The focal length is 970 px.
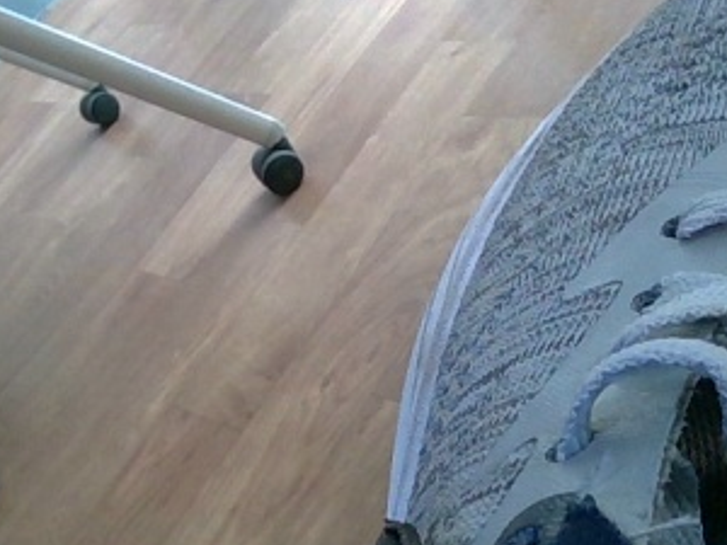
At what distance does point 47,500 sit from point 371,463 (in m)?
0.386

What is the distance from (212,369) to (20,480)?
24.5cm

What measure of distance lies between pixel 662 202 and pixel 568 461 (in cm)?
5.3

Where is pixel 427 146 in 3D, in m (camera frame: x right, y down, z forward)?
(0.066, -0.130, 1.026)

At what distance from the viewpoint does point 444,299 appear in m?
0.157

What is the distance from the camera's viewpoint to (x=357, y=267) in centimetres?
95.8

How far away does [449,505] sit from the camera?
0.346 feet

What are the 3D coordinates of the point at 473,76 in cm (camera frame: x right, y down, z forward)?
(11.8, -21.0, 106.7)

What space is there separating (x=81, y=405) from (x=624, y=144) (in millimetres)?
970

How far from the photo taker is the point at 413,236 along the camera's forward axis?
943 mm

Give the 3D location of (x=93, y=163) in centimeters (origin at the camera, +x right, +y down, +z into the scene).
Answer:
(-39.4, -15.8, 141.7)

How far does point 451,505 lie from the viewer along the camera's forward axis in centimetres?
10.5

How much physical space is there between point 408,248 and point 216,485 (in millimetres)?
287

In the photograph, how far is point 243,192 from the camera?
3.811 ft

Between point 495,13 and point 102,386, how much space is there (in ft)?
1.995

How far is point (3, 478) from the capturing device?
40.25 inches

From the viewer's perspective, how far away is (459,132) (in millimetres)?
1013

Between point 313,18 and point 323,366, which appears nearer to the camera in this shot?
point 323,366

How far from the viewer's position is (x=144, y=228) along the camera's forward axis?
4.008ft

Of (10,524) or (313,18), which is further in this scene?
(313,18)

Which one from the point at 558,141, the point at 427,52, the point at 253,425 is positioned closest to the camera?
the point at 558,141

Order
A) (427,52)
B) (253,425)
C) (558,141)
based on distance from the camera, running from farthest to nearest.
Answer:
(427,52) > (253,425) > (558,141)

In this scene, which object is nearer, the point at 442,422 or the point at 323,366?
the point at 442,422
